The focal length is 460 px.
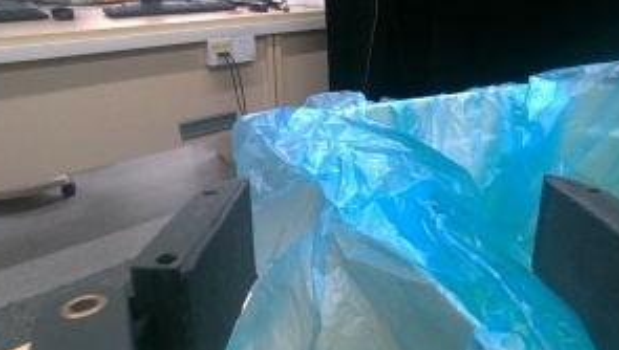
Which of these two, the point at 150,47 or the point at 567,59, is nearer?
the point at 567,59

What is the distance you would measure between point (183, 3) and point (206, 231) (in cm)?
180.6

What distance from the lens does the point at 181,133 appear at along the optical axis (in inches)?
62.28

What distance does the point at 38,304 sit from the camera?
1.382 m

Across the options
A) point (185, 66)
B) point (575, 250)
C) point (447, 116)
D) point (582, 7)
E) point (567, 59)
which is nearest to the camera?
point (575, 250)

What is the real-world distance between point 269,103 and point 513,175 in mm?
1574

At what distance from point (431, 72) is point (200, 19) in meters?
0.793

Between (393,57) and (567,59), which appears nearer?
(567,59)

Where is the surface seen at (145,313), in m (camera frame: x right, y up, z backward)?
(-0.025, -0.021, -0.071)

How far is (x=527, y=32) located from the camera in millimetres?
1280

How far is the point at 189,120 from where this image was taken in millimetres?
1578

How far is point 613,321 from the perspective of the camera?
0.244 feet

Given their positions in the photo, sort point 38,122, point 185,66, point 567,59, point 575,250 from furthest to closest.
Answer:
point 185,66, point 38,122, point 567,59, point 575,250

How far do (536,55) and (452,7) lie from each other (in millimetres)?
324

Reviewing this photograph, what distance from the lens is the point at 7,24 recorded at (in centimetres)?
137.9

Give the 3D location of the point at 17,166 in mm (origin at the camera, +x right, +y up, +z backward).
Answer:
(-818, 23, -1346)

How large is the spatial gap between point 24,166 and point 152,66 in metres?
0.460

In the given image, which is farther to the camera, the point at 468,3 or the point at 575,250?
the point at 468,3

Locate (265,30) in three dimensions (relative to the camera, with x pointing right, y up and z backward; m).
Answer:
(-0.148, 0.499, -1.590)

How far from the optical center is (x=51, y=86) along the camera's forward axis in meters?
1.312

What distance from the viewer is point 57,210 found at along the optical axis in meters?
1.834

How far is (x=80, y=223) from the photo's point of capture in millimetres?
1755

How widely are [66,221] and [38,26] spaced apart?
74.4 cm
